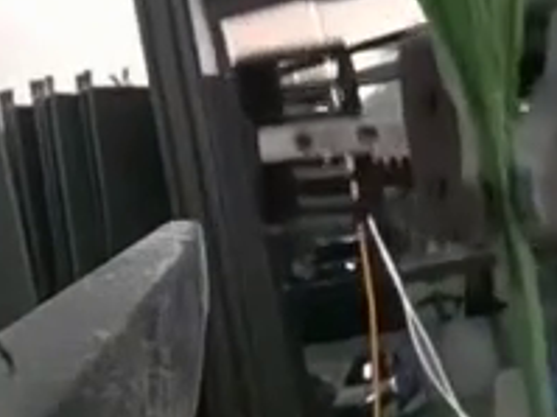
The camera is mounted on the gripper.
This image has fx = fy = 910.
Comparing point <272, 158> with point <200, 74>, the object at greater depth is point <200, 74>.
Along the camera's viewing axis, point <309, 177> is 27.4 cm out.
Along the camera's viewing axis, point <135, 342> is 8.1 cm out.
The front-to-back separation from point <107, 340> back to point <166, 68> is 64.0 cm.
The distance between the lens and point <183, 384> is 9.8 cm.
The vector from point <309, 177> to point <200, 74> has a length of 46.4 cm.
